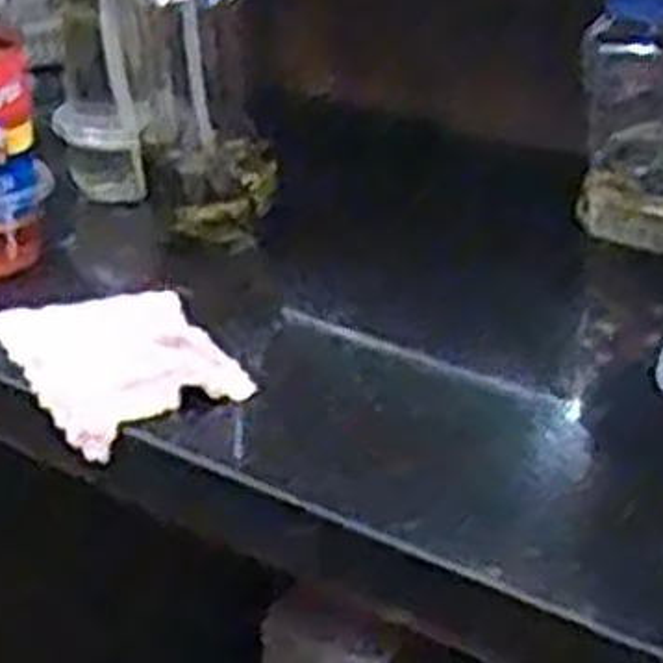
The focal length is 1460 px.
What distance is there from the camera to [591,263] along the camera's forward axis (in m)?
1.22

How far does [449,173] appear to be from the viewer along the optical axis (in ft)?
4.36

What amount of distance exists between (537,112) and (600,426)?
0.28 metres

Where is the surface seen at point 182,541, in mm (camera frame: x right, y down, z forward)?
(-157, 223, 1563)

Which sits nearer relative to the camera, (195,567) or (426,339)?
(426,339)

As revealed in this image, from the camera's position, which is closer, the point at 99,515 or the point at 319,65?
the point at 319,65

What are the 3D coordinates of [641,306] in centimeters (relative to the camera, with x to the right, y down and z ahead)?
(25.6, -2.1, 118.7)

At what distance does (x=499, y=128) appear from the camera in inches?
49.73

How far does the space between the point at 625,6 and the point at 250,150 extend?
0.29 m

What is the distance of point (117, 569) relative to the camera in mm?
1568

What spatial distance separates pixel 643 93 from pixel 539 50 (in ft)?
0.40

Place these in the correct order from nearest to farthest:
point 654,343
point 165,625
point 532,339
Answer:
point 654,343 < point 532,339 < point 165,625

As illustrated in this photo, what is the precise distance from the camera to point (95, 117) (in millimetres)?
1183

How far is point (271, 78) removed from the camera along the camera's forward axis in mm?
1439

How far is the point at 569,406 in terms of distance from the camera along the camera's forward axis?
1.29 metres

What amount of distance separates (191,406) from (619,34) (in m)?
0.43

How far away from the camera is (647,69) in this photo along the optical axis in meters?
1.06

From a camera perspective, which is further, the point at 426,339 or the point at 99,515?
the point at 99,515

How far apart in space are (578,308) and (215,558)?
53.7 centimetres

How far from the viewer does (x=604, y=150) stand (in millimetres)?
1128

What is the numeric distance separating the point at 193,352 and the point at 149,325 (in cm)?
4.6

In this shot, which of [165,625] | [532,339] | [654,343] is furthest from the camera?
[165,625]

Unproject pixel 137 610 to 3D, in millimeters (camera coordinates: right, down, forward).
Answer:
(-203, 294, 1560)
